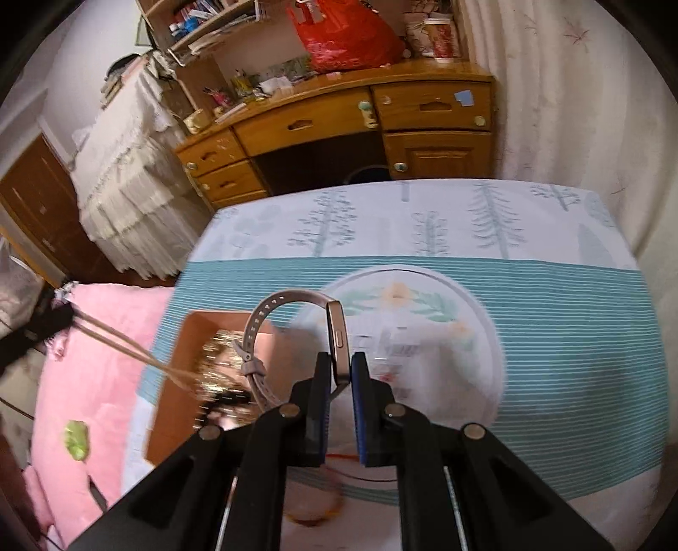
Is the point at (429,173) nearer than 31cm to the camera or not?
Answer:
no
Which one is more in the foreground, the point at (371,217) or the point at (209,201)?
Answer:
the point at (371,217)
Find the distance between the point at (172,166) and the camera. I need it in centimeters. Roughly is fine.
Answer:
about 91cm
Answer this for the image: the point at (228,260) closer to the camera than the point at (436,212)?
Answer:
no
